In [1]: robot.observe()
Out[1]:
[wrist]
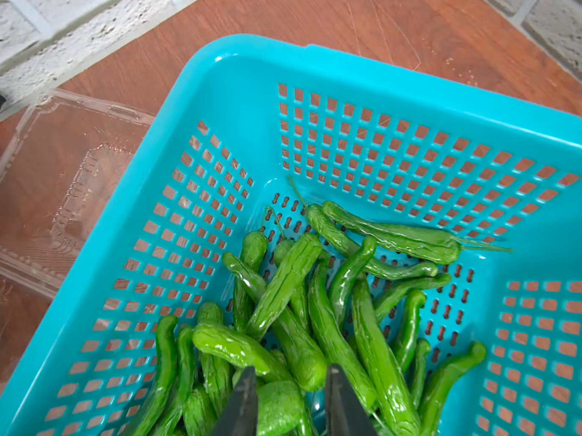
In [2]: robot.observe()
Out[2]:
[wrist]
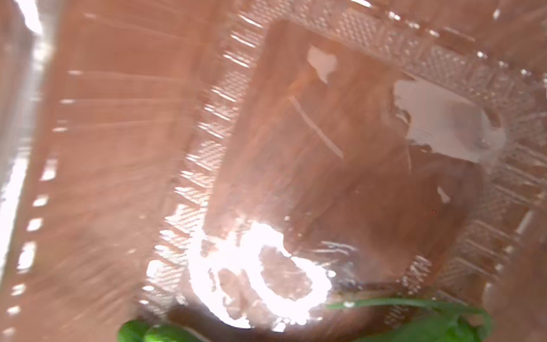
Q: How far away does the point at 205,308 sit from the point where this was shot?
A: 14.0 cm
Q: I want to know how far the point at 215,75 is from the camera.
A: 12.2 cm
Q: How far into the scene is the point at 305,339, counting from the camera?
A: 13.3 cm
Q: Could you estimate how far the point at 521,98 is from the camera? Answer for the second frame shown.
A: 10.3 cm
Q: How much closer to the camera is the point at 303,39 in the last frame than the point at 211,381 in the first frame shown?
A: 5.8 cm
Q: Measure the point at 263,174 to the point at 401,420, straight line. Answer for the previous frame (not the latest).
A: 18.1 cm
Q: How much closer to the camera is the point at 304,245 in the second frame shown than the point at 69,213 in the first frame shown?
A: 14.5 cm
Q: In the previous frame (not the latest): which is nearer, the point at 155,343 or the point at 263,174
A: The point at 155,343
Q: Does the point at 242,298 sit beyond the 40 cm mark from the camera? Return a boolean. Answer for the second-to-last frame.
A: False
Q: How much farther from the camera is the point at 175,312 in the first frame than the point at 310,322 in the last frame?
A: 6.2 cm
